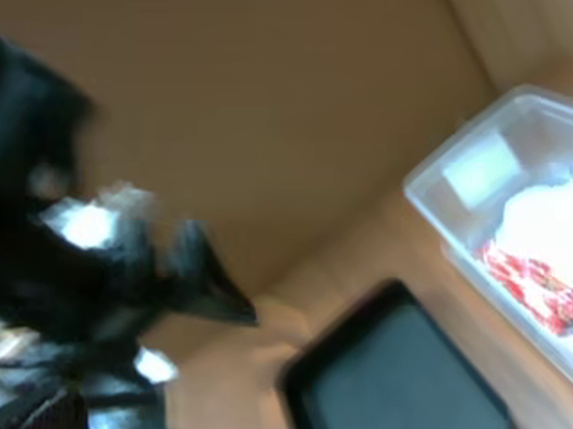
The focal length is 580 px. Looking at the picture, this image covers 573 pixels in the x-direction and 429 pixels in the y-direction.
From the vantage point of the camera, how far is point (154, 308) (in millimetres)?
325

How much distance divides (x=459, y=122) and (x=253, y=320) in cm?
61.2

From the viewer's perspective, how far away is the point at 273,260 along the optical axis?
0.892 meters

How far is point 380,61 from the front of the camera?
822mm

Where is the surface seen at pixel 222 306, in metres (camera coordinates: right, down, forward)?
(-0.036, 0.054, 0.352)

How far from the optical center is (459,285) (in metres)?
0.634

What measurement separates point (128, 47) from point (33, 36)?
0.351 feet

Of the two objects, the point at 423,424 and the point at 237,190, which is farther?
the point at 237,190

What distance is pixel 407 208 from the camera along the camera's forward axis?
2.664 ft

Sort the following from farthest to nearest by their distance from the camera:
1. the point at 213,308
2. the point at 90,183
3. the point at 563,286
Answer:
the point at 90,183 > the point at 563,286 > the point at 213,308

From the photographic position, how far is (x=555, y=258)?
0.529 metres

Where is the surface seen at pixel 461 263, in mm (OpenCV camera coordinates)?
(204, 57, 656)

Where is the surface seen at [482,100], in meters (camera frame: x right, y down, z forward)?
(0.308, -0.178, 0.874)

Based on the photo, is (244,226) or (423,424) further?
(244,226)

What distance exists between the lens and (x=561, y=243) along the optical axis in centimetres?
53.6

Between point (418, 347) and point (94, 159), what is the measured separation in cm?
48.2

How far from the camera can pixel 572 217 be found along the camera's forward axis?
55.1 cm

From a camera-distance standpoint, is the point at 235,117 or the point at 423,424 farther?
the point at 235,117

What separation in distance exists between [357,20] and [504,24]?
234 mm

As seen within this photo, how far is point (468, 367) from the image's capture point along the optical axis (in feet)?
1.777

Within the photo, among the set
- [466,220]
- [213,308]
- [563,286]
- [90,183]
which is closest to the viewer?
[213,308]

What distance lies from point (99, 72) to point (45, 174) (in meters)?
0.489

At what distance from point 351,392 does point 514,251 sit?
23.1 cm
